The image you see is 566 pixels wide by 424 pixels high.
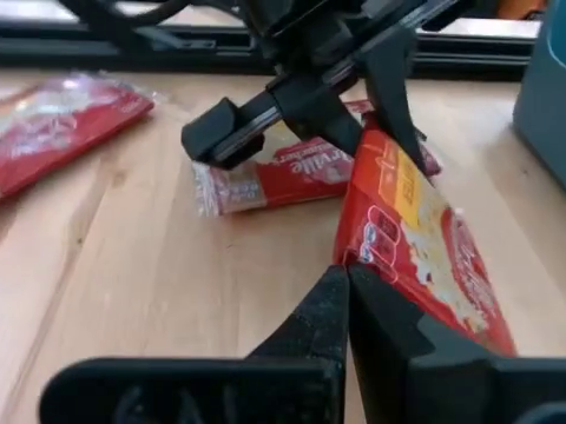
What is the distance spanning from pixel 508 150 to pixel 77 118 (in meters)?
0.340

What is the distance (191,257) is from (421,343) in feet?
0.588

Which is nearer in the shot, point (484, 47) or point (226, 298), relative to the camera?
point (226, 298)

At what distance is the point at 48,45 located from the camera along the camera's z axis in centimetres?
36.7

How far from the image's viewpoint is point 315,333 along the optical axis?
65 mm

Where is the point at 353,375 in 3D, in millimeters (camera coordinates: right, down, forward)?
(33, 77, 177)

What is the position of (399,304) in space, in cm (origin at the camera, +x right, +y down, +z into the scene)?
(2.4, 1.9, 7.7)

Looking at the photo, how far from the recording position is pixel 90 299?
0.668ft

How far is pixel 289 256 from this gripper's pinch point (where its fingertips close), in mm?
118

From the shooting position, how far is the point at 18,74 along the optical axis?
1.177 feet

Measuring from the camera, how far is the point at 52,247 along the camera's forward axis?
0.226 meters

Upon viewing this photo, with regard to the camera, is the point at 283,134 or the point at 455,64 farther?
the point at 455,64

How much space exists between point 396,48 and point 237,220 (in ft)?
0.440

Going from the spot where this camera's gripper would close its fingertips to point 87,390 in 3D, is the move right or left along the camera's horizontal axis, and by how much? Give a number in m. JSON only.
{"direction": "left", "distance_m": 0.035}

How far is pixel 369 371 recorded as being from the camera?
0.077 meters

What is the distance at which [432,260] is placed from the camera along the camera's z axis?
137 mm

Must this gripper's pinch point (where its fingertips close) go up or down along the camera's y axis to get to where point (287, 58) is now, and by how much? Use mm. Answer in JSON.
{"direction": "up", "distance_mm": 98}

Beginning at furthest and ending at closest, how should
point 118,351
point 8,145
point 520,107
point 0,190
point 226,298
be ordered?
point 520,107, point 8,145, point 0,190, point 226,298, point 118,351

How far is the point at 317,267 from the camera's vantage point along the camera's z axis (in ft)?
0.723

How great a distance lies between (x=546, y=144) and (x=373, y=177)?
218mm

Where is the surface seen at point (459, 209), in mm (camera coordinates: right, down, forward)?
(121, -2, 255)

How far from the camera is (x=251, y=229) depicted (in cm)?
23.9

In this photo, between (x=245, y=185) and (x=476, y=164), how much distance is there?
0.596 feet

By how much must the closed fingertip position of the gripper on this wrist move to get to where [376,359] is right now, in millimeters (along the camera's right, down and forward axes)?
(1, 9, -36)

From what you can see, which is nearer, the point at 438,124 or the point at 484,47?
the point at 438,124

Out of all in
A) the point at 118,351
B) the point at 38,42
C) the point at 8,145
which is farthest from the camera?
the point at 38,42

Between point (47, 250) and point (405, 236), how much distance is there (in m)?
0.200
